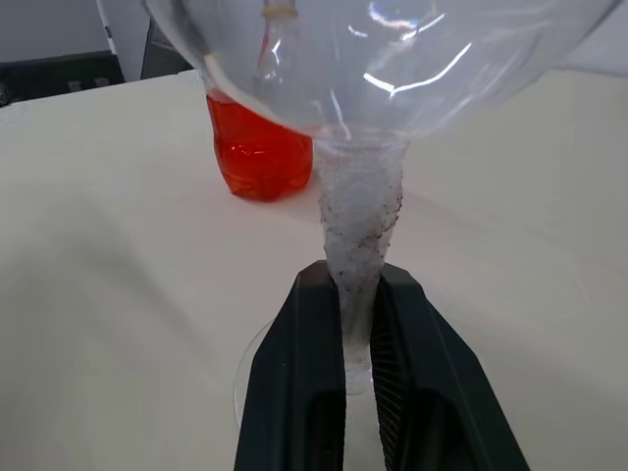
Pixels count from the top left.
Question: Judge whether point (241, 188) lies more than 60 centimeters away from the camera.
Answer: No

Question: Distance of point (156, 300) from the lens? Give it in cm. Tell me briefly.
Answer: The camera is 19.9 centimeters from point (156, 300).

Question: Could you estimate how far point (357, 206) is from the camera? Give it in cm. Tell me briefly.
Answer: Around 6.9 centimeters.

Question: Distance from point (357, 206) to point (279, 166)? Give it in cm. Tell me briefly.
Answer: It comes to 18.7 centimeters.

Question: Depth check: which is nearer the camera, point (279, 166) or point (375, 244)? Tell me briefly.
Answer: Point (375, 244) is closer to the camera.

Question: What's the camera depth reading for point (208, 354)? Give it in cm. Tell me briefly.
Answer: Maybe 16.9 centimeters.

